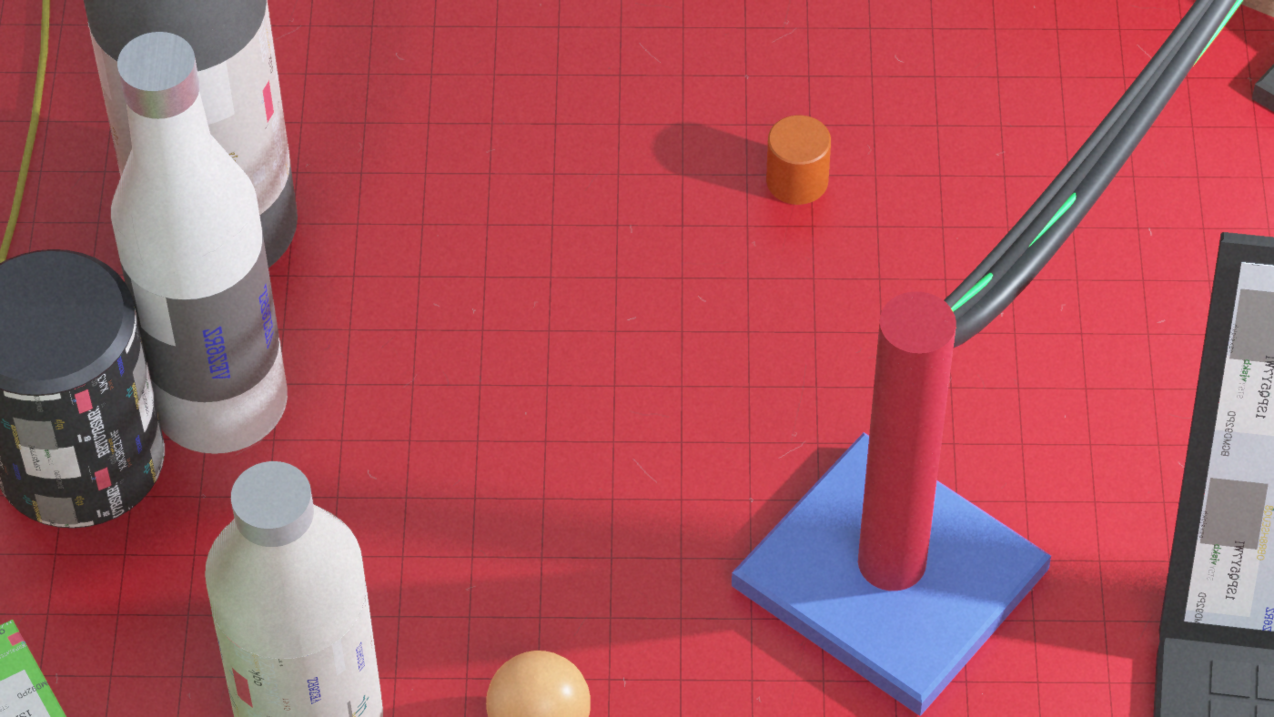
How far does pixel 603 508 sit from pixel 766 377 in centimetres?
10.0

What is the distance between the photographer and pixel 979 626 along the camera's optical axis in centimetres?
140.8

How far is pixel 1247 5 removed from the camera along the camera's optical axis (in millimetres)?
1622

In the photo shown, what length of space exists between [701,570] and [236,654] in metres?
0.227

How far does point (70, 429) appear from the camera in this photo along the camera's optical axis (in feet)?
4.567

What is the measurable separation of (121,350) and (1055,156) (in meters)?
0.459

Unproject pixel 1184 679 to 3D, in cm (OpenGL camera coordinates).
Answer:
(22.7, -13.3, -139.7)

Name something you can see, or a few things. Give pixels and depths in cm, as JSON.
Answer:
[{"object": "cylinder", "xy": [798, 159], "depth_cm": 153.1}, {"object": "can", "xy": [73, 392], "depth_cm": 137.2}]

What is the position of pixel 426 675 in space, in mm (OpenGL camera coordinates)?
(-89, -133, -1414)

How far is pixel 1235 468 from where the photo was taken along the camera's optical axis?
1364 mm

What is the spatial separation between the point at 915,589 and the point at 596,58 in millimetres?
335

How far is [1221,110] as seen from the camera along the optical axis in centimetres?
158.7

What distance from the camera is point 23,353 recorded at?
4.512ft

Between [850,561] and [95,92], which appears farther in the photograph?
[95,92]

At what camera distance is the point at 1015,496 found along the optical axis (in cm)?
146.3

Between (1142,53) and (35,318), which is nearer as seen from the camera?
(35,318)

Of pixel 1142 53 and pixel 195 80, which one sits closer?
pixel 195 80

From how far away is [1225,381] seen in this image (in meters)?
1.345
